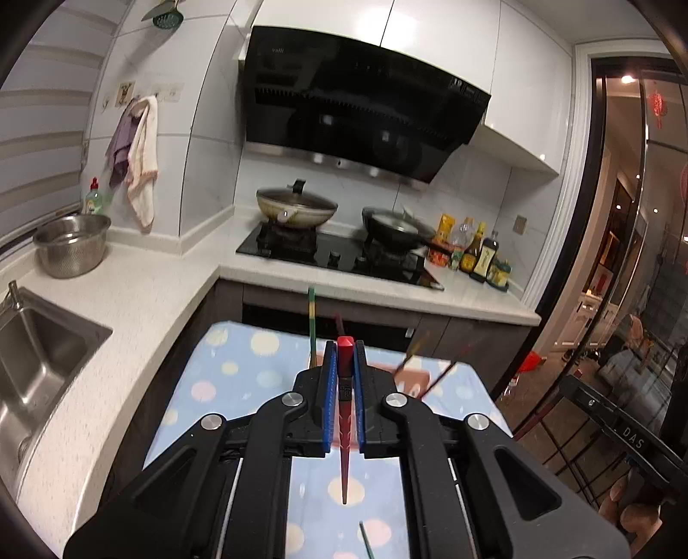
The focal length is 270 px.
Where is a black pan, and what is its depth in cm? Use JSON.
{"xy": [400, 233], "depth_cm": 95.6}
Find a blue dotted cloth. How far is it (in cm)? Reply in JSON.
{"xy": [240, 365], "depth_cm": 47.0}
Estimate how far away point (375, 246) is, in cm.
113.2
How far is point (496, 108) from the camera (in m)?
0.749
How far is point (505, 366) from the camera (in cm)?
108.6
